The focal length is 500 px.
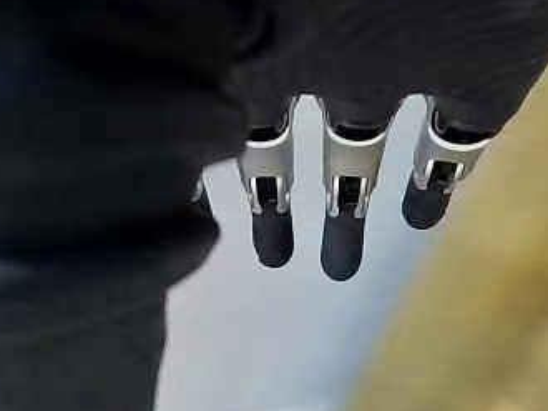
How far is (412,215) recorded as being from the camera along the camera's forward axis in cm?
15.5

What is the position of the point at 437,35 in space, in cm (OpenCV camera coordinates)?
(2.1, -2.1, 6.8)

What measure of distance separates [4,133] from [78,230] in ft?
0.04

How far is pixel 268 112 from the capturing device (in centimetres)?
9.6

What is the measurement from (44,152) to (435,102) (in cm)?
7.2

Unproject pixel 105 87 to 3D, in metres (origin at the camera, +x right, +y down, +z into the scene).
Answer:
(-0.014, -0.010, 0.046)

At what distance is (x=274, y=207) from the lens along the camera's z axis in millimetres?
154

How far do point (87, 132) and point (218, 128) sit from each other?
1.5cm

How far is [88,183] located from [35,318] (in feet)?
0.04

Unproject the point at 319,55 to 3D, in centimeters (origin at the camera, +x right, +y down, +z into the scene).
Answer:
(0.6, -1.9, 7.0)

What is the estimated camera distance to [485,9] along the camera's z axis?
0.06m

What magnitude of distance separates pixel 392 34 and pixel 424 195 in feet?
0.29

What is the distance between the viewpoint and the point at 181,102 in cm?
5.2

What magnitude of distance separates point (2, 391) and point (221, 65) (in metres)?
0.04

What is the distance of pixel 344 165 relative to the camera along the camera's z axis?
0.14 m

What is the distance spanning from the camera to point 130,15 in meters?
0.05

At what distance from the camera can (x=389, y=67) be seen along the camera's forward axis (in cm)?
7.3

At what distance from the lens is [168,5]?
0.05 meters
